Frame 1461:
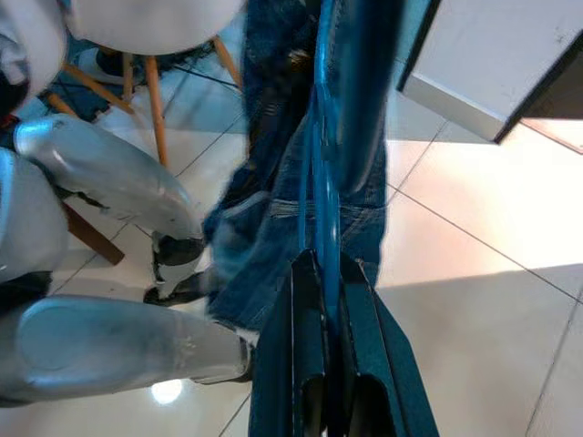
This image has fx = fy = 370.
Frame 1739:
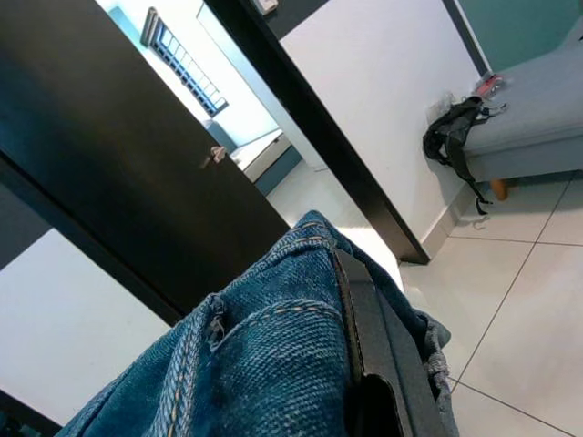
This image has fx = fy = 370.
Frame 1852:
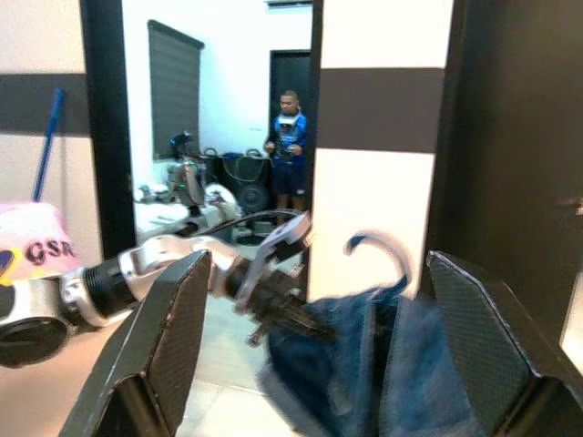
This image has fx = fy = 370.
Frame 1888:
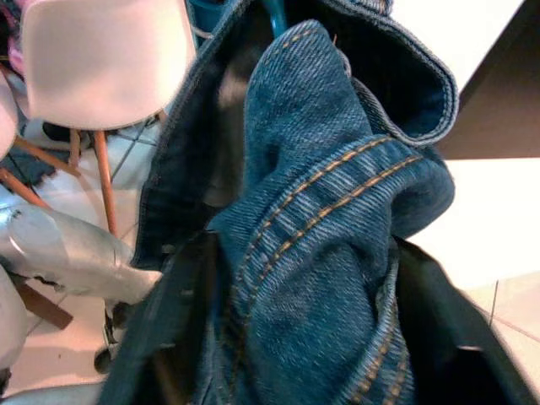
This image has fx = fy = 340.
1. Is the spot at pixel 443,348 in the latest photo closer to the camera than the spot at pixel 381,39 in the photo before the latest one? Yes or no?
Yes.
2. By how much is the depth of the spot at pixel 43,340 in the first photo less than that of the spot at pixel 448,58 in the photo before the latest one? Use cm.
61.4 cm.
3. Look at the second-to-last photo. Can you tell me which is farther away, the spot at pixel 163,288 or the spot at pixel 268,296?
The spot at pixel 268,296.
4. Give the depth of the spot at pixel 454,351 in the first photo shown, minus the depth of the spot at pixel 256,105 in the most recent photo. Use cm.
79.8 cm.
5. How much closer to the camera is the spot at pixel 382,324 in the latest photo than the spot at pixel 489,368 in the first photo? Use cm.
80.4 cm.
